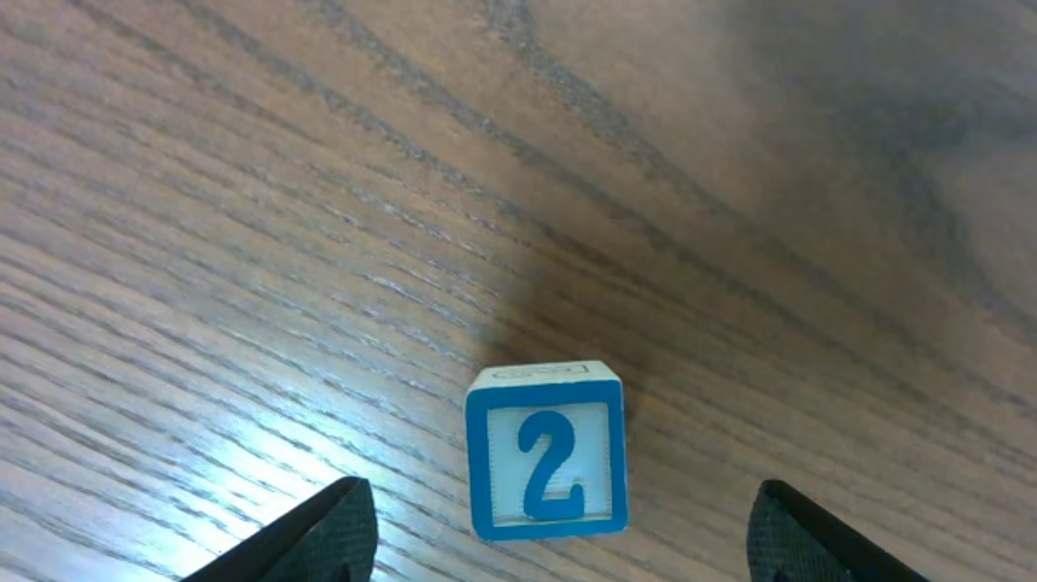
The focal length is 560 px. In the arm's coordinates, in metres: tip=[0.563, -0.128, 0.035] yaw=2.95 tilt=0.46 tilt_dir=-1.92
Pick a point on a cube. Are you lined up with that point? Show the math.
Cube: pixel (543, 408)
Going straight down, the gripper lands at: (548, 493)
Gap right in the image ≈ -0.001 m
Gap up in the image ≈ 0.015 m
Image right, in the arm's axes = (cos(yaw), sin(yaw)) = (cos(2.95), sin(2.95)) = (-0.982, 0.190)
Image up, in the arm's axes = (-sin(yaw), cos(yaw)) = (-0.190, -0.982)
Move = gap right × image right + gap up × image up = -0.001 × (-0.982, 0.190) + 0.015 × (-0.190, -0.982) = (-0.002, -0.015) m
Goal = tip + move = (0.563, -0.128) + (-0.002, -0.015) = (0.561, -0.143) m
Length of the move = √((-0.002)² + (-0.015)²) = 0.015 m
Lined up (within 0.02 m)? 0.015 < 0.02, so yes
